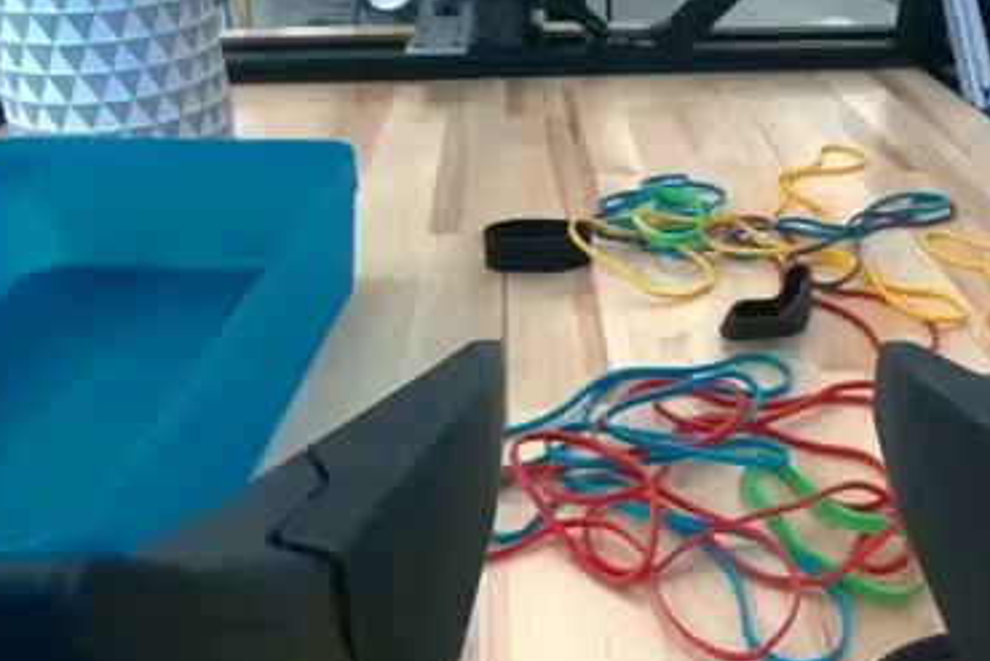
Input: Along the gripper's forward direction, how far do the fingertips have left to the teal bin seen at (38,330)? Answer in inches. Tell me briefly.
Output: Roughly 7.1 in.
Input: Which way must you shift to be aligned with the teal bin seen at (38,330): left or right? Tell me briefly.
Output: Going by the photo, left.
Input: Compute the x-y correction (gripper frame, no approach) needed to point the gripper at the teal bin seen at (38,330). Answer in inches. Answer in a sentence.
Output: Move 8.6 in left and 3.4 in down.
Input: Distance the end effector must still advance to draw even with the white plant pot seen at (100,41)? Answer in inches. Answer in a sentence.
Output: I'd say 13.1 in.
